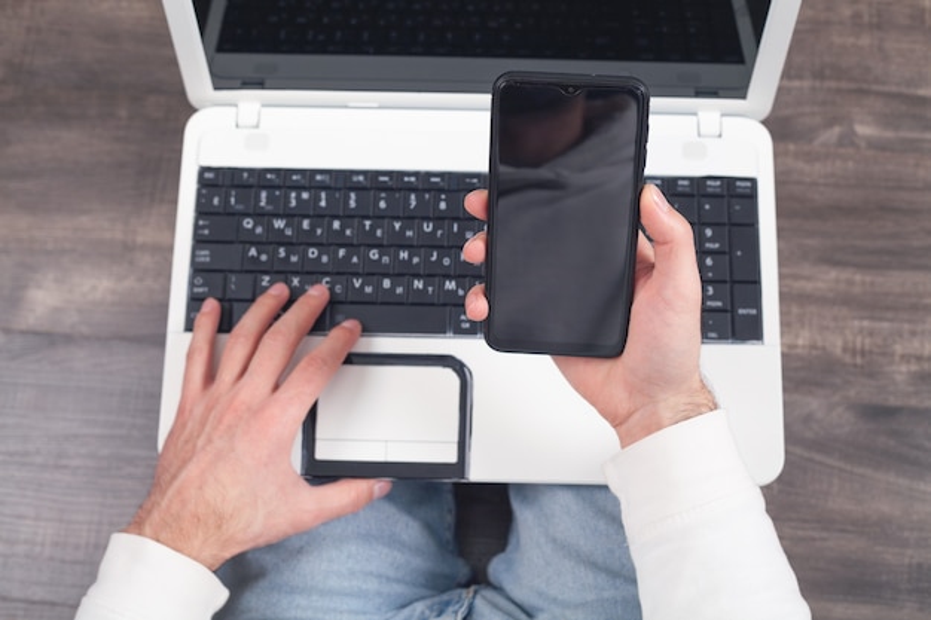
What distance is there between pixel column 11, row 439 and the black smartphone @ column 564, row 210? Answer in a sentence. A straight line from pixel column 11, row 439 to the black smartphone @ column 564, row 210 would be 43.7cm long.
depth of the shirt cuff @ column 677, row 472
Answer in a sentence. The depth of the shirt cuff @ column 677, row 472 is 76.9cm.
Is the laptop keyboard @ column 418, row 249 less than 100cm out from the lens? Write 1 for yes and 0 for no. 1
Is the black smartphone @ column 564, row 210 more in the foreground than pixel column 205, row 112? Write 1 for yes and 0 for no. 1
